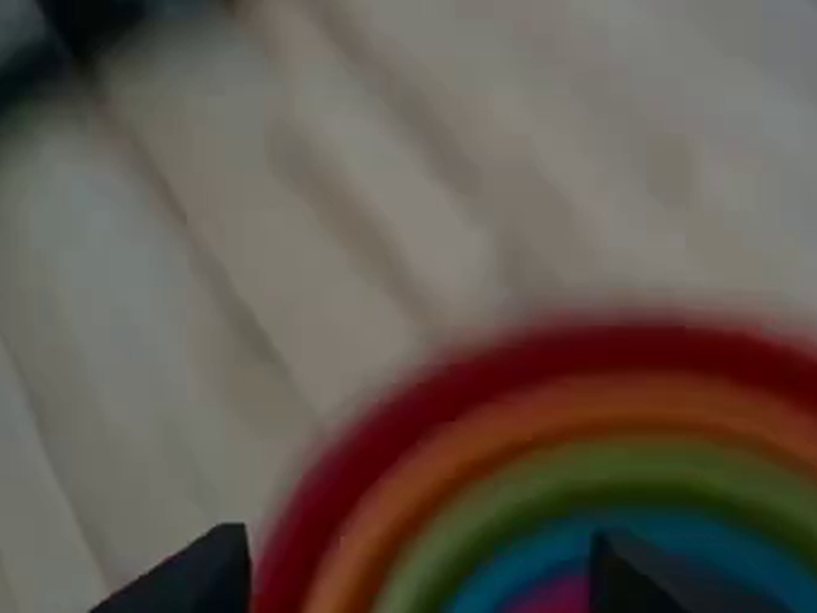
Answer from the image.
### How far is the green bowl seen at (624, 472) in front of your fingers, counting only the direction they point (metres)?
0.143 metres

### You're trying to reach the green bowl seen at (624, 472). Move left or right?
right

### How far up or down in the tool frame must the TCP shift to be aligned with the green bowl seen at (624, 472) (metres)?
0.054 metres down

